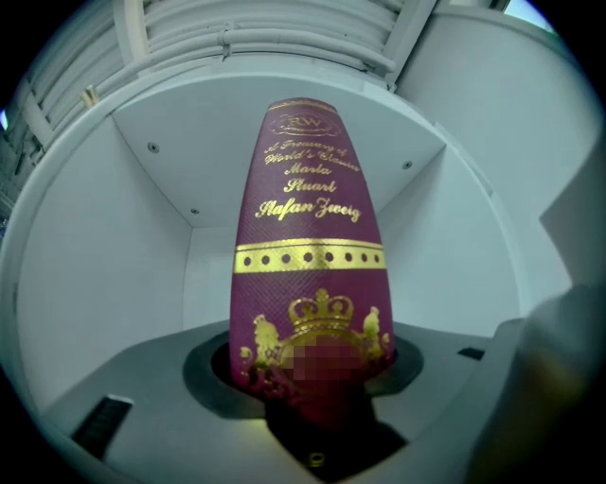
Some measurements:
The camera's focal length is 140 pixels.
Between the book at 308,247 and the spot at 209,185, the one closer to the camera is the book at 308,247.
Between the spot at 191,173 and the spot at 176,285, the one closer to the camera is the spot at 191,173.
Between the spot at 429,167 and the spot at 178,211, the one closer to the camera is the spot at 429,167.
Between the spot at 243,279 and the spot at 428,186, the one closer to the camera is the spot at 243,279.
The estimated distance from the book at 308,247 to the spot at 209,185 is 192 millimeters.
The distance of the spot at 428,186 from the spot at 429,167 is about 28 millimeters.
